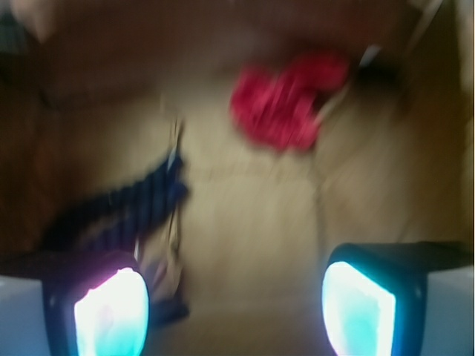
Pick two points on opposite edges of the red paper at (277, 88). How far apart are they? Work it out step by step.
Actual size ≈ 6.0 cm
Edge pixels: (243, 71), (318, 109)
Apparent size = √((318 - 243)² + (109 - 71)²) = 84 px
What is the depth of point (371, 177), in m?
0.177
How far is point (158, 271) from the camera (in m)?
0.157
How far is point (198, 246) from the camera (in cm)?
17.3
